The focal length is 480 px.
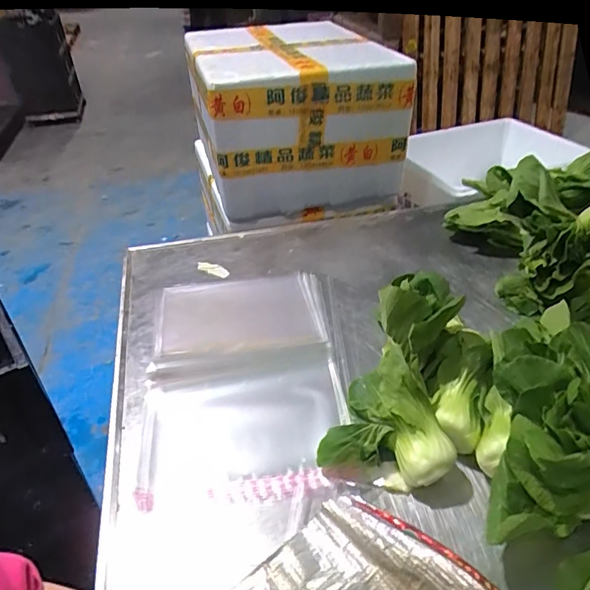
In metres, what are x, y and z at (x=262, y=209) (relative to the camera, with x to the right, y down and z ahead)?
(-0.074, -0.195, 1.084)

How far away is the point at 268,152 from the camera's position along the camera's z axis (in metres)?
0.988

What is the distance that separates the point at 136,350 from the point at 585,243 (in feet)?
2.174

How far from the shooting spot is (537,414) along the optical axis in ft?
1.476

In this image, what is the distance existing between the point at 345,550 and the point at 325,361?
246 mm

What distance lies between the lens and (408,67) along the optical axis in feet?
3.071

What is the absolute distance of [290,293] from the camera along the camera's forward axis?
777 mm

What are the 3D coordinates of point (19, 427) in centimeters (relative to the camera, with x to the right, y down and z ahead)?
(-43.3, 20.9, 74.8)

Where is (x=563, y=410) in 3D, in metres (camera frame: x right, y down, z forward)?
(0.251, 0.108, 0.445)

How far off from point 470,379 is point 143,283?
544 mm

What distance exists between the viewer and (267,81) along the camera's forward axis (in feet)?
3.070

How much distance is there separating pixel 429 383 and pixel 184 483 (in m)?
0.335

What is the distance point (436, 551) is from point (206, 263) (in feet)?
1.903

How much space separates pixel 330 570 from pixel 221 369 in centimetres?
27.1

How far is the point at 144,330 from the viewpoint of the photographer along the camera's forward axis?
71.4 cm

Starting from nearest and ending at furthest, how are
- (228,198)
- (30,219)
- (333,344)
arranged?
(333,344) → (228,198) → (30,219)

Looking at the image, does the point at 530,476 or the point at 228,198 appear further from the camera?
the point at 228,198

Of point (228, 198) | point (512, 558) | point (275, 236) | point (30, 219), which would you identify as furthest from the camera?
point (30, 219)

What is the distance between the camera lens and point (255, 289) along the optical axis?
791mm

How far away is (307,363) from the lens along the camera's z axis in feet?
2.103

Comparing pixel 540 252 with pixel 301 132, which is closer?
pixel 540 252

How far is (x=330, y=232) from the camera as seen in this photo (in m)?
0.920

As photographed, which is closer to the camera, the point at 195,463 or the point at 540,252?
the point at 195,463
